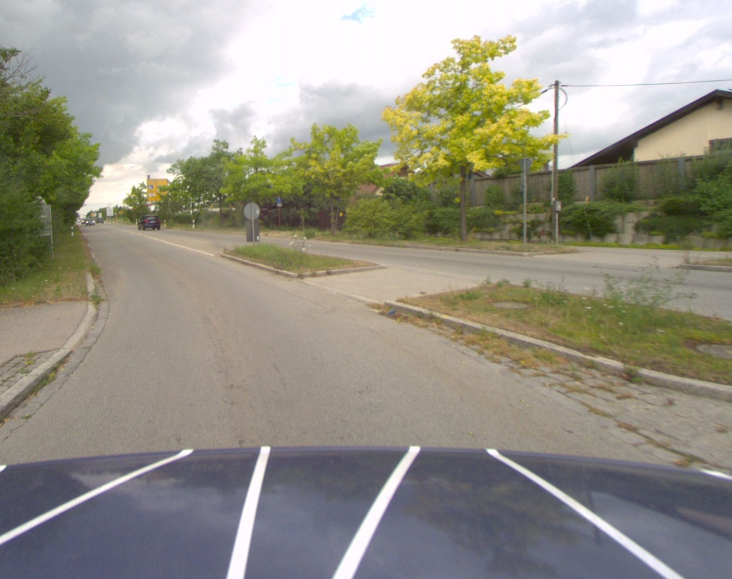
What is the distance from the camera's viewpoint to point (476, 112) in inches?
576

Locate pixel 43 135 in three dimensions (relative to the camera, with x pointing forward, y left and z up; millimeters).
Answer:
(11075, 9696, 4538)

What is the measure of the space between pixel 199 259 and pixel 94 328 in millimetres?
8702

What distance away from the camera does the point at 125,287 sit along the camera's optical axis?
940 cm

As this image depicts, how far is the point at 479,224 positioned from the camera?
23172 millimetres

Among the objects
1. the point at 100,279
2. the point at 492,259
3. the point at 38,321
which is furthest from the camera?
the point at 492,259

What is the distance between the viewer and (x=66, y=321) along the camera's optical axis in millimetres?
6263

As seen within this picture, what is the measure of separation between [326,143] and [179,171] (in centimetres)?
2727

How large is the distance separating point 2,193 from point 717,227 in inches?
805

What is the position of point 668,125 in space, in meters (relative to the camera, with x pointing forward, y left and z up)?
(33.58, -19.52, 11.20)

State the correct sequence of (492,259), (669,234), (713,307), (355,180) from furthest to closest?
(355,180) → (669,234) → (492,259) → (713,307)

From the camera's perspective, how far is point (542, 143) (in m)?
14.3

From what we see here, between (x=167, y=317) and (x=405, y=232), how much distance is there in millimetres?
13052

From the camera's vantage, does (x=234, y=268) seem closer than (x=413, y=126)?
Yes

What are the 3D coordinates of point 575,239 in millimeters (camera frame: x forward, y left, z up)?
(19783, -7932, 2121)

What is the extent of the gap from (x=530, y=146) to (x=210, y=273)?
10525 mm

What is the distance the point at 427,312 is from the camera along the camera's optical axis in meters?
6.59

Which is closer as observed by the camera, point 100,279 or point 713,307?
point 713,307

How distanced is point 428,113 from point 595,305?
35.9ft

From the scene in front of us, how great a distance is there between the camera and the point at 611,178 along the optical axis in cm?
2002

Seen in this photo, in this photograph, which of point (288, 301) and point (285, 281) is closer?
point (288, 301)

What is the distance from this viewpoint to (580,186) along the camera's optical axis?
21970mm

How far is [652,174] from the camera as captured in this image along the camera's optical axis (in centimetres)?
1992
